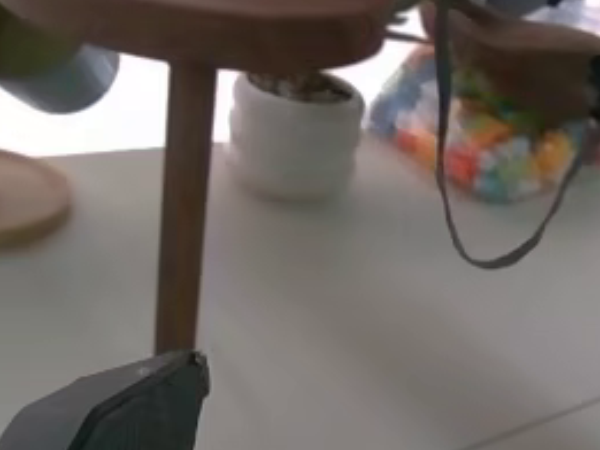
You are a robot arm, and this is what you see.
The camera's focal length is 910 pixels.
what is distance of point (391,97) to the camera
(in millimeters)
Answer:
757 millimeters
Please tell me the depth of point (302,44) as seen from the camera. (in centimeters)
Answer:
18.2 centimeters
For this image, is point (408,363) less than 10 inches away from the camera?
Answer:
no
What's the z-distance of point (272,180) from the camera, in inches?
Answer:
24.3 inches
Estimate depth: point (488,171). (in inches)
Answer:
26.4 inches
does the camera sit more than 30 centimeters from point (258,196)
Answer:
yes
